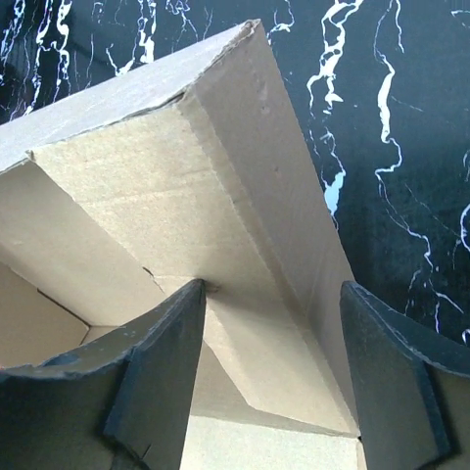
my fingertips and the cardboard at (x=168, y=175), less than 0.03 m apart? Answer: no
